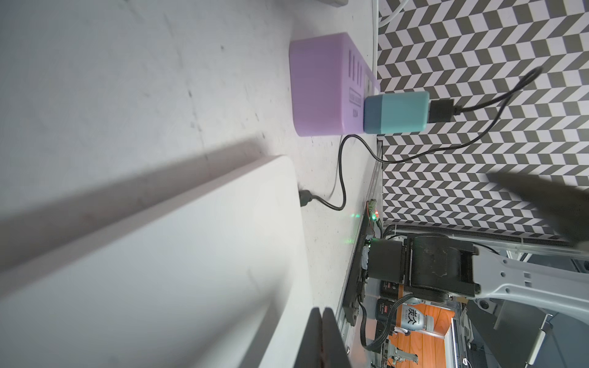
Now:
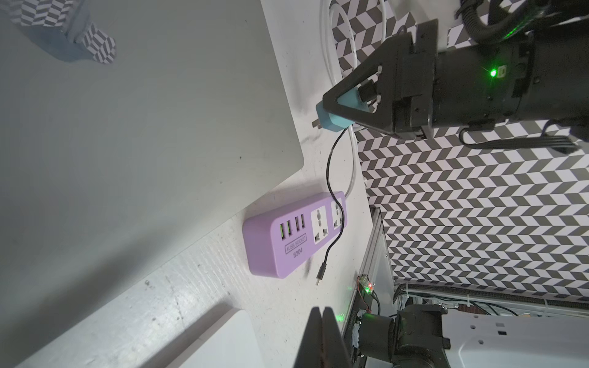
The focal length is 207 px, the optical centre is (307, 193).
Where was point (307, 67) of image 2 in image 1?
out of view
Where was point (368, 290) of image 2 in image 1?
[374, 217]
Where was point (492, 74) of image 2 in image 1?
out of view
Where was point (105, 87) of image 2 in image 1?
out of view
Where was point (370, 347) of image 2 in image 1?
[379, 269]
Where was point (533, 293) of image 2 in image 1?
[512, 233]
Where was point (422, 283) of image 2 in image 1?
[410, 224]
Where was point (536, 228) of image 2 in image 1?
[537, 166]
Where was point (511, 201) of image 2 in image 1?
[523, 136]
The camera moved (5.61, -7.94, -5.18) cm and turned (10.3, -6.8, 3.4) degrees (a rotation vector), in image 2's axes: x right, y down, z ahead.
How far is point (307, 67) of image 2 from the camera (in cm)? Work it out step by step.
In image 1: out of view, so can't triangulate
Depth ~ 29.8 cm
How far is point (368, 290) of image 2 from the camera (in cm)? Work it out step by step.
In image 1: (374, 217)
Lens distortion: small, but non-square pixels can throw off triangulation
Depth ~ 41.5 cm
